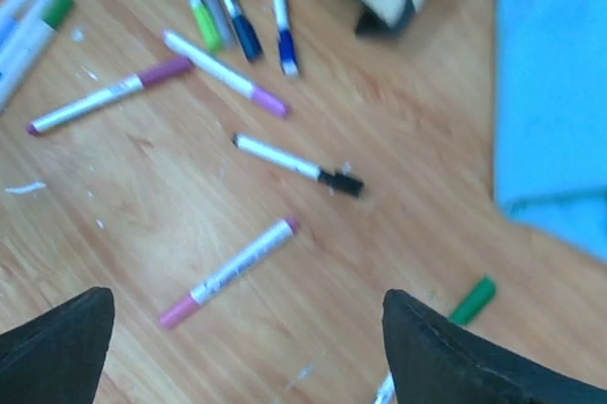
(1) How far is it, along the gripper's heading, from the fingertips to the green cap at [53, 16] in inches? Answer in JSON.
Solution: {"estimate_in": 13}
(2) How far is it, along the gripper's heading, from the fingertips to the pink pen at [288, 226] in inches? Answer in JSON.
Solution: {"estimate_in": 7}
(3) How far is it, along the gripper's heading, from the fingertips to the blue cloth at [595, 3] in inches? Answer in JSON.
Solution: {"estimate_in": 11}
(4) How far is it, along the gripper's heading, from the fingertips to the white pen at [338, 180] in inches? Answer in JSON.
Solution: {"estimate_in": 8}
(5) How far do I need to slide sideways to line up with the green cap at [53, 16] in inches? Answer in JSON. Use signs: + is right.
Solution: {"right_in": -7}
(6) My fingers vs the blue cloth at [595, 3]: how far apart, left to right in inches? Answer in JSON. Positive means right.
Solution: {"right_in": 9}
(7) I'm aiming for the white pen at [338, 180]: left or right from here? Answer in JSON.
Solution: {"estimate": "right"}
